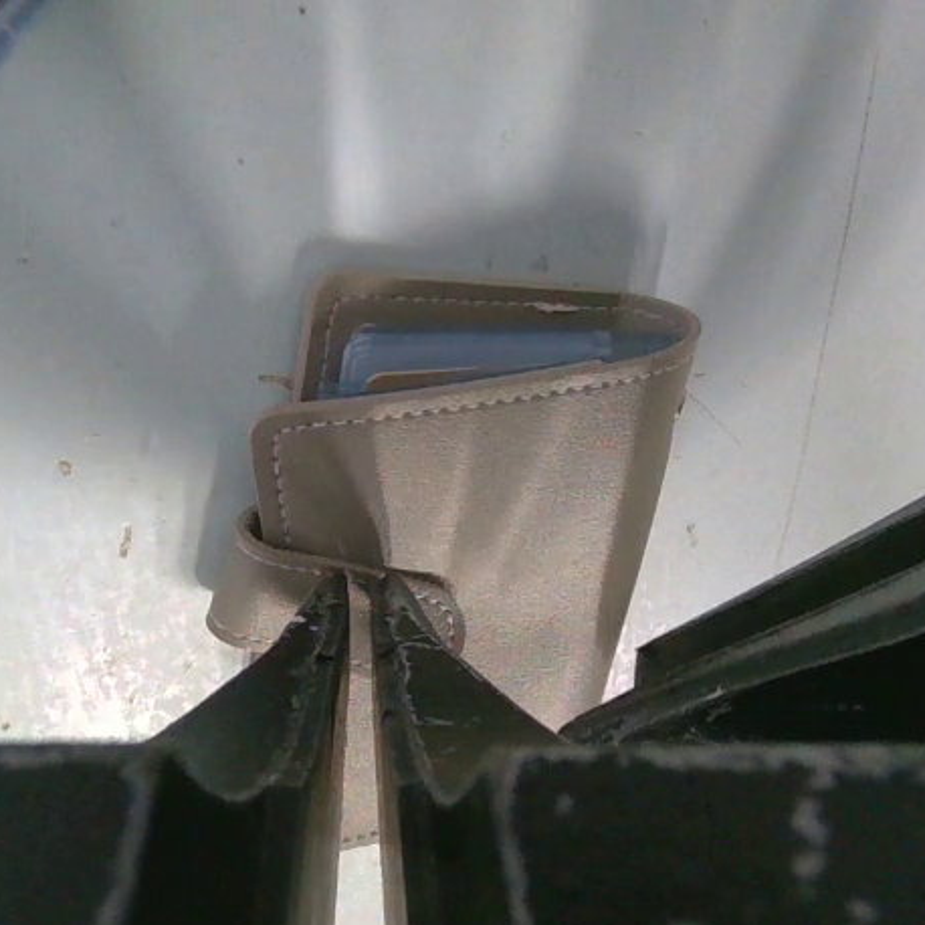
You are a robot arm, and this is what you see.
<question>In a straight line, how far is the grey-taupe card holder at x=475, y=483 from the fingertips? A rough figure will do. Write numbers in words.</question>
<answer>three centimetres</answer>
